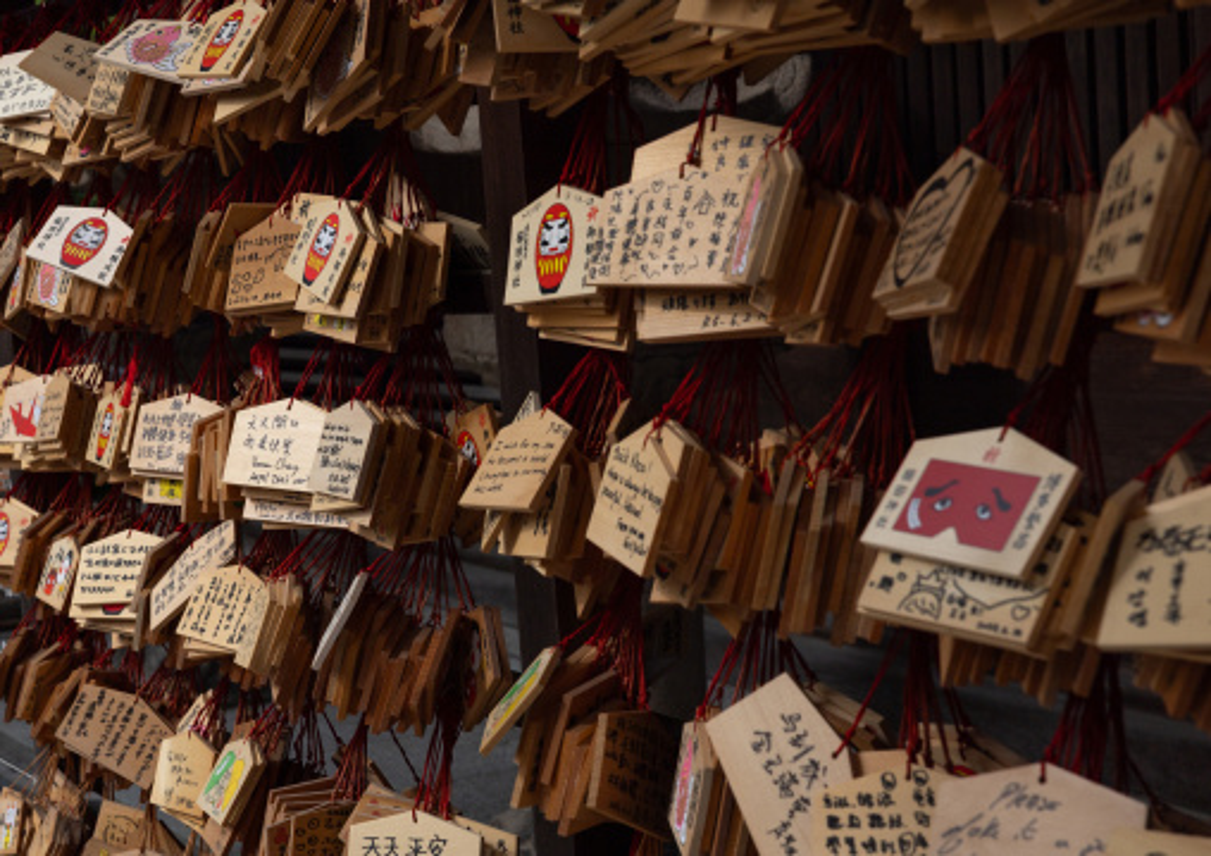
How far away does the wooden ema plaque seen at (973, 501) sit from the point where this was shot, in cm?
The camera is 117.9cm from the wooden ema plaque seen at (973, 501).

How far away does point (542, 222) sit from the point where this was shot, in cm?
The camera is 152.6cm from point (542, 222).

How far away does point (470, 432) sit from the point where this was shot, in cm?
The camera is 172.4cm from point (470, 432).

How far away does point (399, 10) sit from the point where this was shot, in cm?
The camera is 162.8cm from point (399, 10).

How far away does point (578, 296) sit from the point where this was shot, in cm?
The camera is 147.2cm from point (578, 296).

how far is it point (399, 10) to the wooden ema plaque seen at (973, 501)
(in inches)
The distance is about 28.1in.

